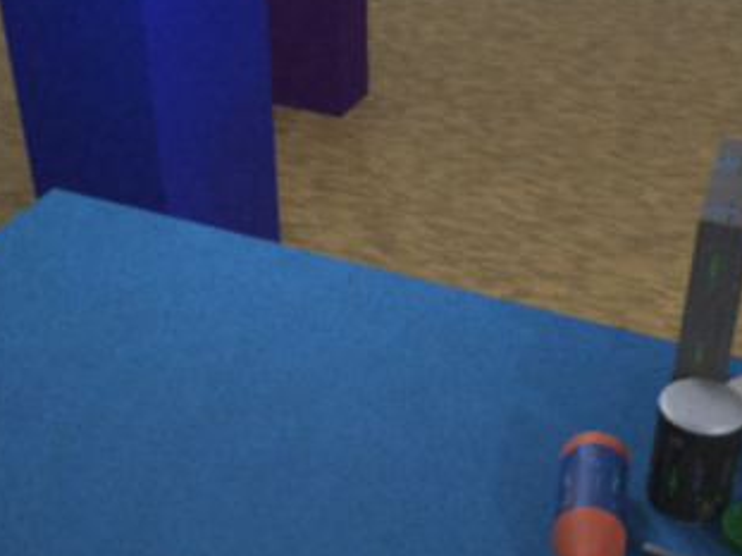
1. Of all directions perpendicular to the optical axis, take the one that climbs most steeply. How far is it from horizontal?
57 degrees.
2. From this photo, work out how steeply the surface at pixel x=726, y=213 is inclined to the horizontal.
2 degrees.
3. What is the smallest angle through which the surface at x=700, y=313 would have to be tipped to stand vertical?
0 degrees.
